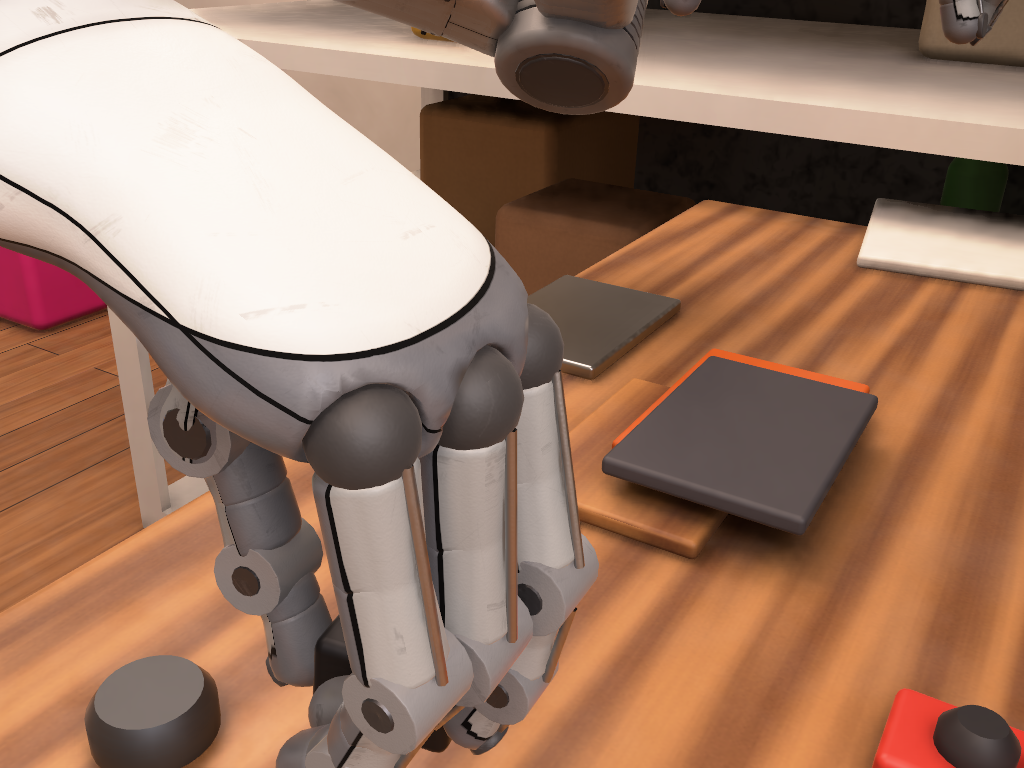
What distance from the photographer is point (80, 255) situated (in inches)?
5.84

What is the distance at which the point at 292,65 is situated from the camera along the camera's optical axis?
120.2 cm

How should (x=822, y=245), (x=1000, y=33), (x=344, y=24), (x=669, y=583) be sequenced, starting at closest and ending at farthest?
1. (x=669, y=583)
2. (x=822, y=245)
3. (x=1000, y=33)
4. (x=344, y=24)

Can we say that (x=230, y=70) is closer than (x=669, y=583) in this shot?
Yes

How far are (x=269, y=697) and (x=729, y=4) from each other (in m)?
1.726

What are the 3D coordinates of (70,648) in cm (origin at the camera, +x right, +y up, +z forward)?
(-17.3, -10.4, 38.0)

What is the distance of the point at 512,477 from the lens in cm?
16.4

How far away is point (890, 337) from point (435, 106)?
3.647ft

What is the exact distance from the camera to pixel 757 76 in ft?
3.482

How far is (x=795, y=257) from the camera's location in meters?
0.857

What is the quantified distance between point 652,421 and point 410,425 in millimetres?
370

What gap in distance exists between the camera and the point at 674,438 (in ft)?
1.597

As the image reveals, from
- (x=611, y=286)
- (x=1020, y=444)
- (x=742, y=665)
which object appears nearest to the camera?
(x=742, y=665)

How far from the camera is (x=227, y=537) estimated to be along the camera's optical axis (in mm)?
220

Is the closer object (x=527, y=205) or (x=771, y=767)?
(x=771, y=767)

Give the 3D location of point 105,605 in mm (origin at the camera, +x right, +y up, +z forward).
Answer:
(-170, -92, 404)

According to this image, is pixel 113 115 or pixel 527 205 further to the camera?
pixel 527 205

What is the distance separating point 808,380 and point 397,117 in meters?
2.870

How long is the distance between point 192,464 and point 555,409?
85mm

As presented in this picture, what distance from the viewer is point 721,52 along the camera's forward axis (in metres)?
1.252

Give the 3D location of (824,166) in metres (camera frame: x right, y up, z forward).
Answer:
(0.585, 0.407, 1.812)

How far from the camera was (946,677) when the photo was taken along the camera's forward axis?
380mm

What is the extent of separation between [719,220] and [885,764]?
705mm
